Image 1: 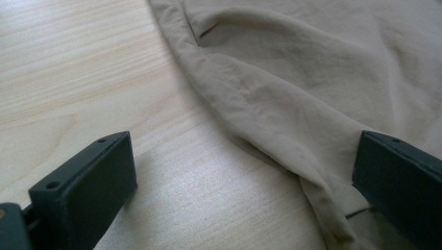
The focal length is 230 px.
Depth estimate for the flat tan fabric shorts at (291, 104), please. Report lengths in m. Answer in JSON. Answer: {"answer_m": 0.104}
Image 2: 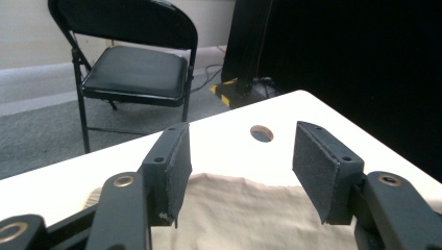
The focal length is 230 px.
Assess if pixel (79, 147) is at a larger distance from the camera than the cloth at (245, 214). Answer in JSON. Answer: {"answer": true}
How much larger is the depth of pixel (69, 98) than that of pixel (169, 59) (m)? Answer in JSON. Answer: {"answer_m": 0.264}
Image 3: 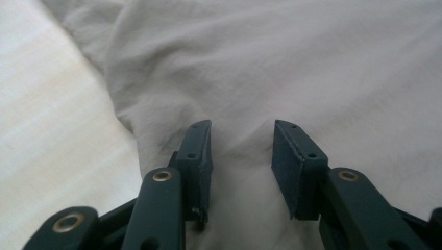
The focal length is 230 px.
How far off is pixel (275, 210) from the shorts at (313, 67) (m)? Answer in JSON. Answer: {"answer_m": 0.086}
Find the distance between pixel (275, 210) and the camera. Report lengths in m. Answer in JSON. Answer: {"answer_m": 0.089}
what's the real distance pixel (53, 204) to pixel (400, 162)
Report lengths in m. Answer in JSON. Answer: {"answer_m": 0.161}
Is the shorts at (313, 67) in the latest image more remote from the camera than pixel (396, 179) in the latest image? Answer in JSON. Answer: {"answer": true}
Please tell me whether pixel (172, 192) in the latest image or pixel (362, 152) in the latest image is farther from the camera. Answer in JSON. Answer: {"answer": "pixel (362, 152) in the latest image"}
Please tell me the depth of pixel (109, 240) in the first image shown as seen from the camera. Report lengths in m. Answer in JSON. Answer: {"answer_m": 0.088}
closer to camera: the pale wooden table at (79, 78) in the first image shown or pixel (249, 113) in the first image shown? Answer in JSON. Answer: {"answer": "pixel (249, 113) in the first image shown"}
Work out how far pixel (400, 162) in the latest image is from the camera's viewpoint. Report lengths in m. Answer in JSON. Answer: {"answer_m": 0.103}
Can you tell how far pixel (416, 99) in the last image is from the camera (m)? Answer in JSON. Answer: {"answer_m": 0.127}
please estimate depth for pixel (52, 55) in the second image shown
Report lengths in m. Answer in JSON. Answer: {"answer_m": 1.137}
